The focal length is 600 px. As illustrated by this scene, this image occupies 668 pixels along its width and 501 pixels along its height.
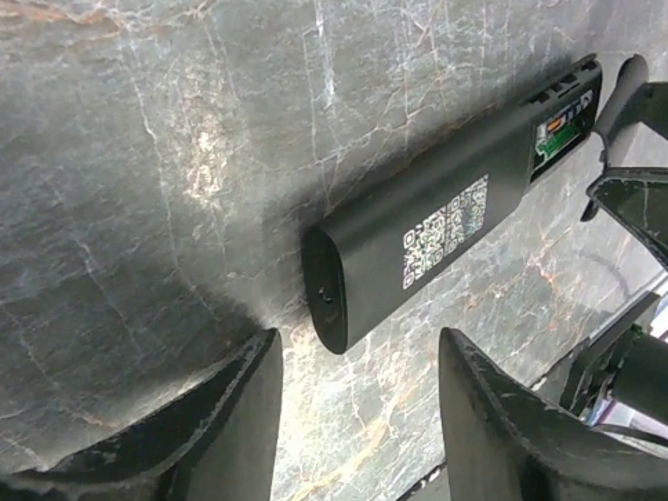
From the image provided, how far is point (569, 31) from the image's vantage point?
0.701 feet

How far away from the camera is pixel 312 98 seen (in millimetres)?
132

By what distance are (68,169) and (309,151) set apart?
0.181ft

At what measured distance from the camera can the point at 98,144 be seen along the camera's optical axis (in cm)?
10.1

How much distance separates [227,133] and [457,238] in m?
0.08

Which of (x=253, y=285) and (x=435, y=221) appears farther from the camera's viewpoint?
(x=435, y=221)

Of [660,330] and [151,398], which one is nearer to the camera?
[151,398]

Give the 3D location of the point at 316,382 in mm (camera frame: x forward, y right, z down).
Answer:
(176, -5, 39)

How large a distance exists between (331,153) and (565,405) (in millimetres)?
355

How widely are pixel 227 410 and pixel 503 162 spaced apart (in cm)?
12.1

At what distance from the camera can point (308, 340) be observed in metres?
0.16

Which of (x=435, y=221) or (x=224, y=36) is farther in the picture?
(x=435, y=221)

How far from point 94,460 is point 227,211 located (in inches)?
2.47

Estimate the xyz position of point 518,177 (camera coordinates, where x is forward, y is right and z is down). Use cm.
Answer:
(19.2, 6.0, -2.4)

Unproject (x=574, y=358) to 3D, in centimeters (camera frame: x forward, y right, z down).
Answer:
(41.5, 17.3, 7.7)

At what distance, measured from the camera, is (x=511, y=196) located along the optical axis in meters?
0.19

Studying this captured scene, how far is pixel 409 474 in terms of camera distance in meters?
0.26

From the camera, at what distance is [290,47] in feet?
0.40

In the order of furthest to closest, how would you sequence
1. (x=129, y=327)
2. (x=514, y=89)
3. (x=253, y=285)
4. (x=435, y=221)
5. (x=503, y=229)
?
(x=503, y=229), (x=514, y=89), (x=435, y=221), (x=253, y=285), (x=129, y=327)

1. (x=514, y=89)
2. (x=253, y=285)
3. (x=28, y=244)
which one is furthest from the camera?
(x=514, y=89)

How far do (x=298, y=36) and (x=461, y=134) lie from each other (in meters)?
0.07

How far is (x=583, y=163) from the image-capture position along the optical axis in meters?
0.28

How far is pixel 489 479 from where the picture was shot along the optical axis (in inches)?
3.34
